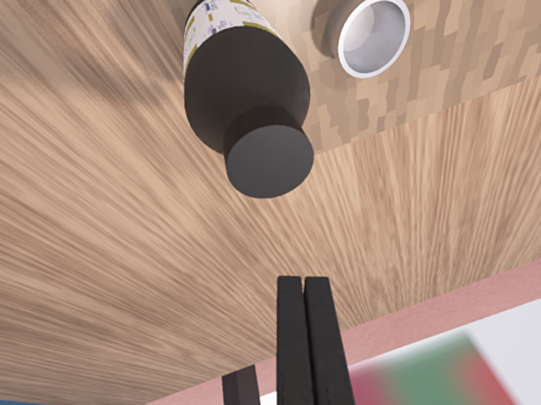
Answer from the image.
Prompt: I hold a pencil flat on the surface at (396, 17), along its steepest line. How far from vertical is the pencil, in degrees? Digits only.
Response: 5

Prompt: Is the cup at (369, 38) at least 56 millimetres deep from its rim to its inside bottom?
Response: no

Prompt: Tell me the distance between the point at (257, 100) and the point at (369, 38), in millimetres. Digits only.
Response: 162

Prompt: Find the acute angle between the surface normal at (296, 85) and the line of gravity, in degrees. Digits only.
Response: 63

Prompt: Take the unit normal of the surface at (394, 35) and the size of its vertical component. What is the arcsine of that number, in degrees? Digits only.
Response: 5

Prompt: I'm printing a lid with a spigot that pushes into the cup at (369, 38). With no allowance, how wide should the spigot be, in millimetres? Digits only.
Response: 41

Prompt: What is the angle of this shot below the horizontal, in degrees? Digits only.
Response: 44

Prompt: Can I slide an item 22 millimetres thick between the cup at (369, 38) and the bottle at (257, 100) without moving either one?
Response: yes

